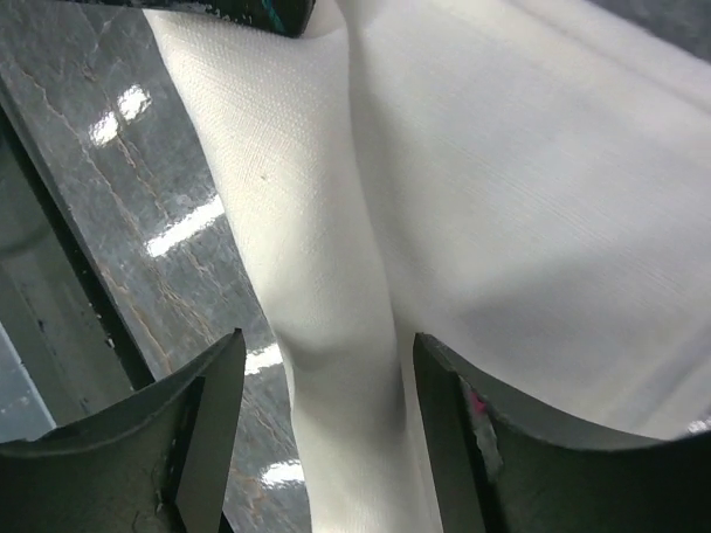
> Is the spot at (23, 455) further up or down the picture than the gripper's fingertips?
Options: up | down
down
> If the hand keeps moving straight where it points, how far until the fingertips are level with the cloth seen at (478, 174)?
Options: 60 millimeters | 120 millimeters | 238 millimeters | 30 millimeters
30 millimeters
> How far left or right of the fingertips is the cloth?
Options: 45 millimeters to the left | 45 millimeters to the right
45 millimeters to the right
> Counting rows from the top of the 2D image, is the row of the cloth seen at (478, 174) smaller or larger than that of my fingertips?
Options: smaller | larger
smaller
